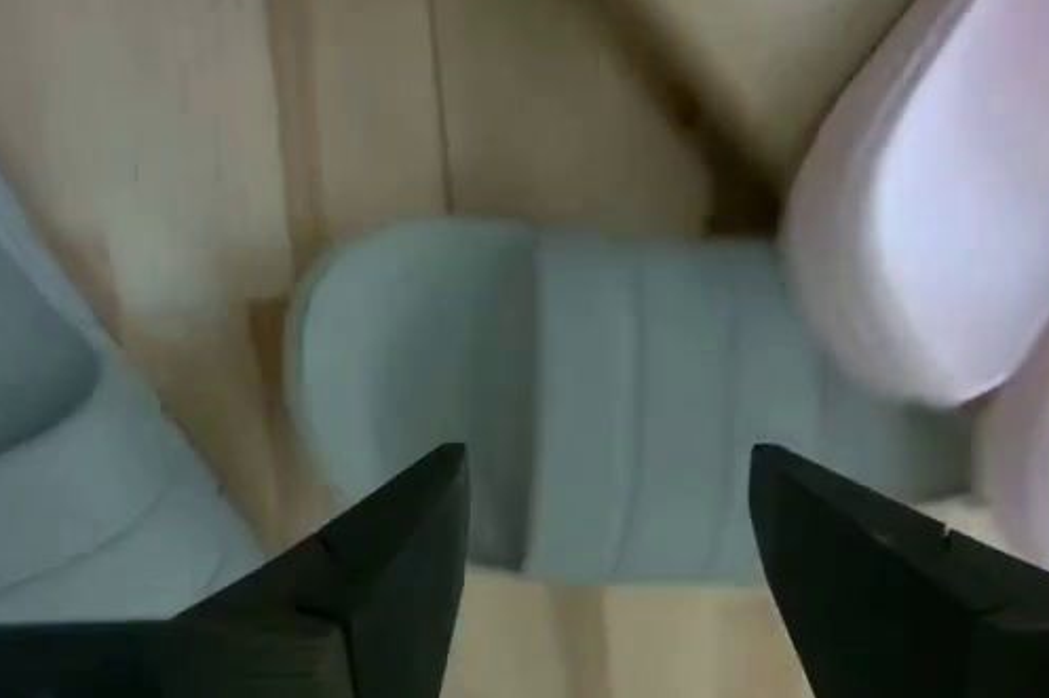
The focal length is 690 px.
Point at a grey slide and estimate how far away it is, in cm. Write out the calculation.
Location: (581, 351)
Edge pixels: (613, 581), (641, 243)
Size in the image = √((641 − 613)² + (581 − 243)²) = 339 px
Real size ≈ 9.0 cm
Depth = focal length × real size / size in the image = 690 × 9.0 / 339 = 18.3 cm
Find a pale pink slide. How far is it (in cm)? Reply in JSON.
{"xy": [1014, 228], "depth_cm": 18.2}
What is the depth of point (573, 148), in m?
0.21
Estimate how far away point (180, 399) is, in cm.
18.6
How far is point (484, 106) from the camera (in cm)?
20.3
